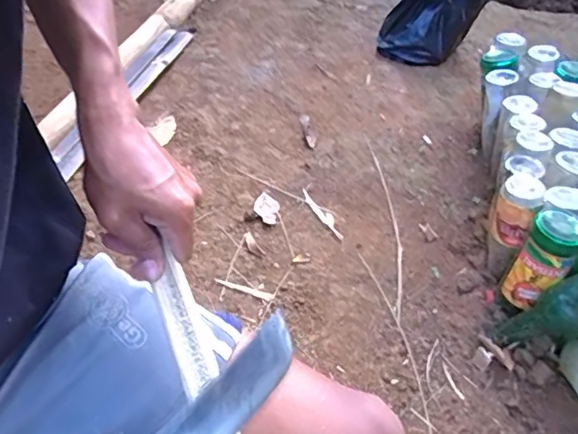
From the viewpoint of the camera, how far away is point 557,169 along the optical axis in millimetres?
883

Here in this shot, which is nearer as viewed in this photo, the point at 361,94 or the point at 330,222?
the point at 330,222

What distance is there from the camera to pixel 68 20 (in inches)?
15.05

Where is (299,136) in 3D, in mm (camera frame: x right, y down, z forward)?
(23, -179, 1196)

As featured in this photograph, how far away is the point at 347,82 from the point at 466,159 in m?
0.392

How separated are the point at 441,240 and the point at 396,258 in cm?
9.5

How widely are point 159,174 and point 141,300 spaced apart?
0.135 m

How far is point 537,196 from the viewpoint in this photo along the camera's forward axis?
78.2 cm

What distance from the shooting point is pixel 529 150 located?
879mm

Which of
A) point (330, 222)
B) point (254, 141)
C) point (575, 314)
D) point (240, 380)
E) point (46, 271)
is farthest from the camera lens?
point (254, 141)

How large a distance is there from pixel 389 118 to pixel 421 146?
12.6 centimetres

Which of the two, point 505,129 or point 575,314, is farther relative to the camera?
point 505,129

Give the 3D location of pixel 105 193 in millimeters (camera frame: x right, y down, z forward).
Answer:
(-129, -17, 383)

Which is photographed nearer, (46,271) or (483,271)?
(46,271)

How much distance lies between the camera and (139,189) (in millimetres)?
381

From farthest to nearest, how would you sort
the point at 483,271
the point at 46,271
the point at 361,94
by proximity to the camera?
the point at 361,94, the point at 483,271, the point at 46,271

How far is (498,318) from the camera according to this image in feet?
2.761

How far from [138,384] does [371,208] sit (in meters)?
0.690

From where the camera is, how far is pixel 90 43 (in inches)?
15.05

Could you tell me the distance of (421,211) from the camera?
1.042m

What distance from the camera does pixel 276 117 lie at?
4.054 feet

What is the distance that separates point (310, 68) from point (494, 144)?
1.791 feet

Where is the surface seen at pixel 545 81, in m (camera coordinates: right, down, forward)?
(0.488, -0.258, 1.023)
